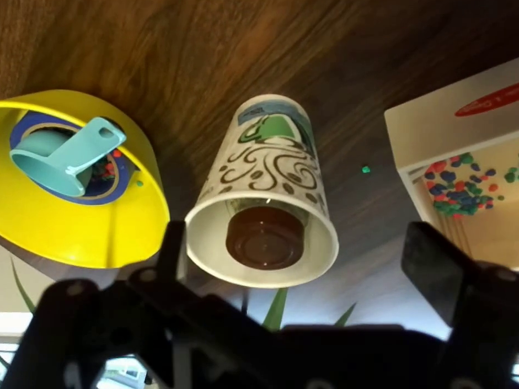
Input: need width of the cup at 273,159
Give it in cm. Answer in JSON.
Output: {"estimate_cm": 7.8}
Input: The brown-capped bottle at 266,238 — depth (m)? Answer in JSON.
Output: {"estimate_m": 0.220}
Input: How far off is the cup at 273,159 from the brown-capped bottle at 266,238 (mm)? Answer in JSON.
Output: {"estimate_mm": 44}
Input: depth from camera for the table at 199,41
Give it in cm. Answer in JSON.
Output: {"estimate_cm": 26.8}
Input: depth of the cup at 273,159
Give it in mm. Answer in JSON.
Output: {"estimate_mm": 226}
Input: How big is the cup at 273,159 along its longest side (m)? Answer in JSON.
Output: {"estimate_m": 0.118}
